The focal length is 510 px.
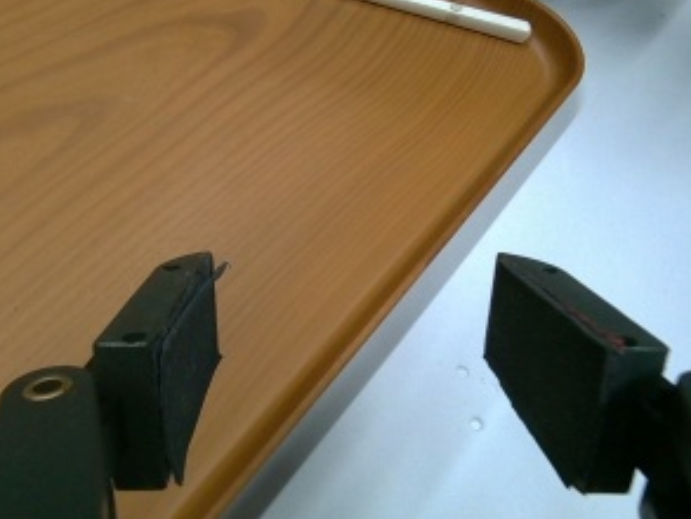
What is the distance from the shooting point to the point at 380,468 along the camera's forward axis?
0.459ft

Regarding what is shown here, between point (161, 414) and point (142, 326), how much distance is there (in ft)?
0.042

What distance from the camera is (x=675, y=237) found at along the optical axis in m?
0.202

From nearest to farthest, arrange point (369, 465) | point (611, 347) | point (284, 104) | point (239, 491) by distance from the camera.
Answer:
point (611, 347), point (239, 491), point (369, 465), point (284, 104)

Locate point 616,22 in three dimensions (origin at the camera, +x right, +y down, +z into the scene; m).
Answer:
(0.131, -0.115, 0.260)

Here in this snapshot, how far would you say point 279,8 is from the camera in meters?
0.214

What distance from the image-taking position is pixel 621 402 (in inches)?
2.93

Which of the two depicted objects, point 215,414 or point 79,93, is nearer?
point 215,414

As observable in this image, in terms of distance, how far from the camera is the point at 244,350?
0.473 feet

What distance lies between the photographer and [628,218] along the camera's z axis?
20.2 cm

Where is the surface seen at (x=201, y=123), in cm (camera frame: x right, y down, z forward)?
(-5.1, -4.8, 17.8)

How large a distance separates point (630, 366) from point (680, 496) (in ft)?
0.054

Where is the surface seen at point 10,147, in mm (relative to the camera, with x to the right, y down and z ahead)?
(-109, -37, 158)

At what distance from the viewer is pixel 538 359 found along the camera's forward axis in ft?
0.289

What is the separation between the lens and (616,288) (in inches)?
7.28

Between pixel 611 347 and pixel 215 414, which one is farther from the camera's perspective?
pixel 215 414

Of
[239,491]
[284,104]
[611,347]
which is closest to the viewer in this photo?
[611,347]

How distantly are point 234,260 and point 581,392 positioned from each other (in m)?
0.106

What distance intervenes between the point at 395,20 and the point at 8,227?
0.569 feet

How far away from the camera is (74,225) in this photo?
15.0 cm

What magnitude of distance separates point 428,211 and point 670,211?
10.1cm

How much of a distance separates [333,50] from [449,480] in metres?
0.163

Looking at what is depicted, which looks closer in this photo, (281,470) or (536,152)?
(281,470)
